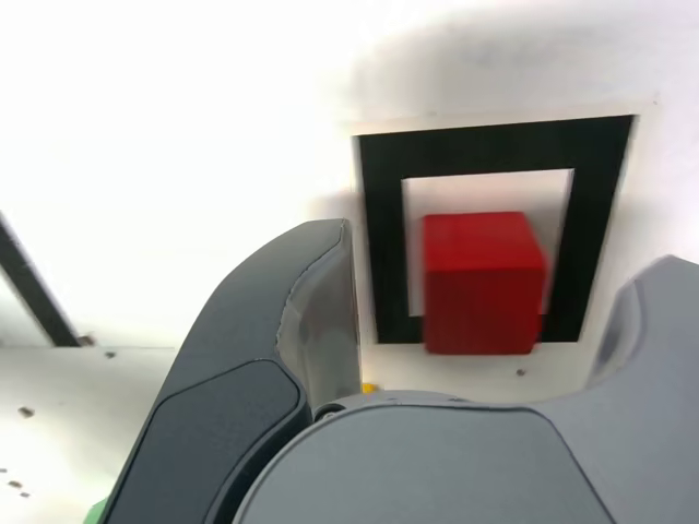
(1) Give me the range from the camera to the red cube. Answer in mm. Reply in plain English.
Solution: 142 mm.
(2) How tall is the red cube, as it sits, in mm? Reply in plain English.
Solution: I'd say 39 mm.
